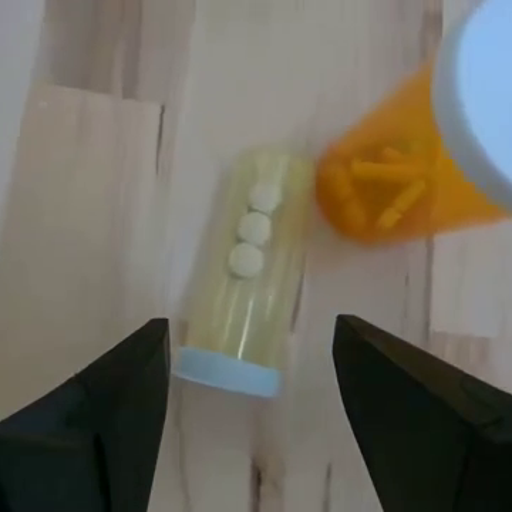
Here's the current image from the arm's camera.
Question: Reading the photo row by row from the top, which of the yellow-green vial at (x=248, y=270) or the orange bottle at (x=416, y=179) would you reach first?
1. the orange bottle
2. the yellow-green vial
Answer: 1

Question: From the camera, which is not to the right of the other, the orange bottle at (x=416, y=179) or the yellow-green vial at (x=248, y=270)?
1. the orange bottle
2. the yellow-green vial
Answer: 2

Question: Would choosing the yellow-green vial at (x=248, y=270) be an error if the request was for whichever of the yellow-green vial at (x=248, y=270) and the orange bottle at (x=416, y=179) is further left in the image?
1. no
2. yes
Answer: 1

